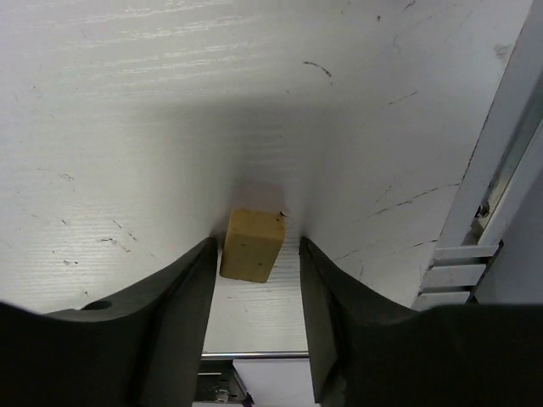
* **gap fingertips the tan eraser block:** 22 millimeters
